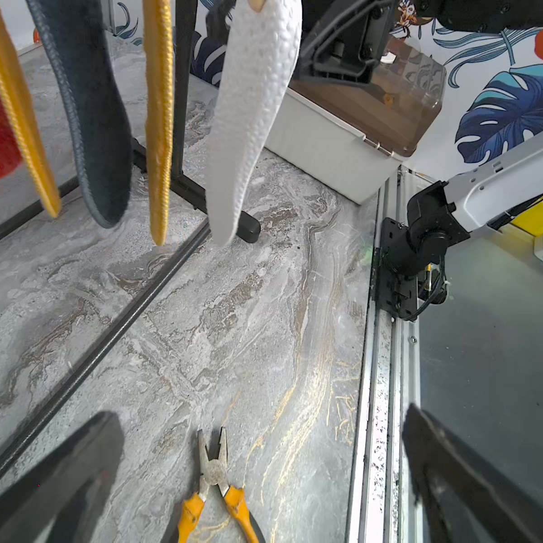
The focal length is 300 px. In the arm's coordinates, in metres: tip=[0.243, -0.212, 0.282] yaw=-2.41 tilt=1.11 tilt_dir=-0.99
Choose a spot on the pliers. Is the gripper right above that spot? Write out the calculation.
Pliers: at (213, 475)
Spot straight below the gripper: (190, 470)
Gap right in the image ~ 0.022 m
Gap up in the image ~ -0.004 m
Image right, in the arm's axes = (cos(yaw), sin(yaw)) = (cos(-2.41), sin(-2.41)) = (-0.744, -0.668)
Image up, in the arm's axes = (-sin(yaw), cos(yaw)) = (0.668, -0.744)
Move = gap right * image right + gap up * image up = 0.022 * (-0.744, -0.668) + (-0.004) * (0.668, -0.744) = (-0.019, -0.012) m
Goal = tip + move = (0.243, -0.212) + (-0.019, -0.012) = (0.224, -0.224) m
Distance to move = sqrt((-0.019)**2 + (-0.012)**2) = 0.022 m
Lined up (within 0.02 m)? 0.022 >= 0.02, so no
